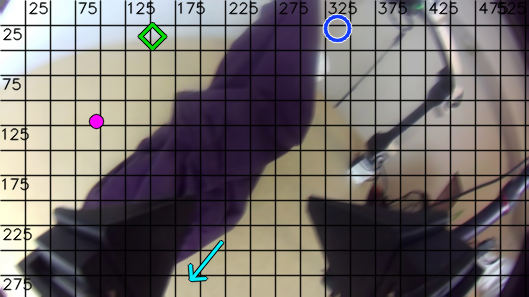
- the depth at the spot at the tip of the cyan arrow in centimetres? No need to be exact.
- Approx. 19cm.
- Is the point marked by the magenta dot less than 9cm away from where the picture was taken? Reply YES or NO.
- NO.
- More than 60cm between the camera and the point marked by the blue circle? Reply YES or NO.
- YES.
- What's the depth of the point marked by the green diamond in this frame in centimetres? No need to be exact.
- Approx. 51cm.
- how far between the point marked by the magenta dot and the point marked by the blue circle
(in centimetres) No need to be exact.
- Approx. 149cm.
